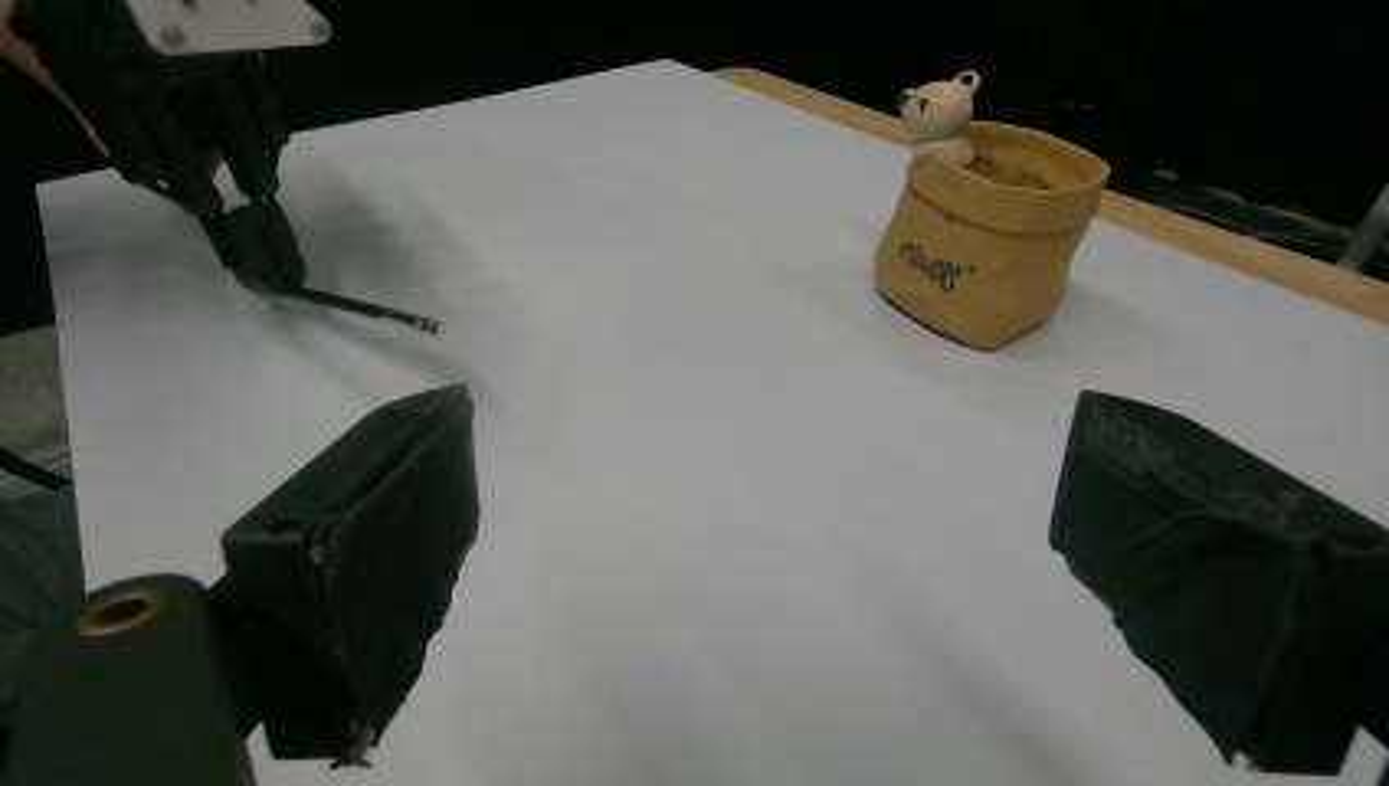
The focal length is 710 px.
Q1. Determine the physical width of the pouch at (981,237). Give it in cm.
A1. Around 8 centimeters

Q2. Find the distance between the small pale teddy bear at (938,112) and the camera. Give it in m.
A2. Around 0.29 meters

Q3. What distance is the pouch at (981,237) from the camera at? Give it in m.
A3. Around 0.29 meters

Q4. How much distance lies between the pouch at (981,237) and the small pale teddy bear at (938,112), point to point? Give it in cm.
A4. Around 5 centimeters

